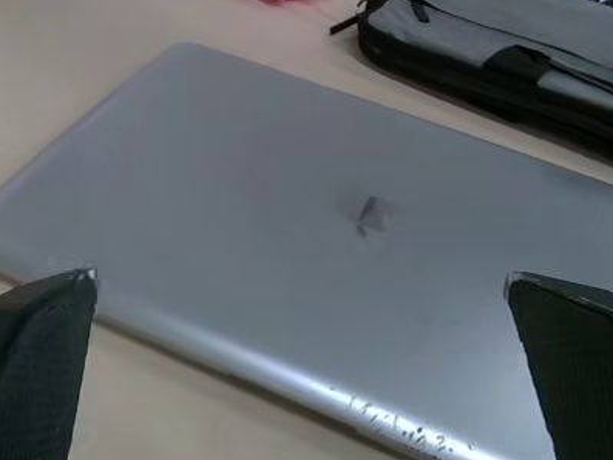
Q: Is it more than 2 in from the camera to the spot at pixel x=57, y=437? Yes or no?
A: yes
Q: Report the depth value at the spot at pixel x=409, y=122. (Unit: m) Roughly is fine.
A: Estimated at 0.39 m.
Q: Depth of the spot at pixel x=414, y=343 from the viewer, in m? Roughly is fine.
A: Depth: 0.25 m.
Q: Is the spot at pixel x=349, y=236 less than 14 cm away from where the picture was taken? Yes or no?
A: no
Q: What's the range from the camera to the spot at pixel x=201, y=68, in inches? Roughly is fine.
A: Roughly 16 in.
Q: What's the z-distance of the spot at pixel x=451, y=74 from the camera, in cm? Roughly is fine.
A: 45 cm.
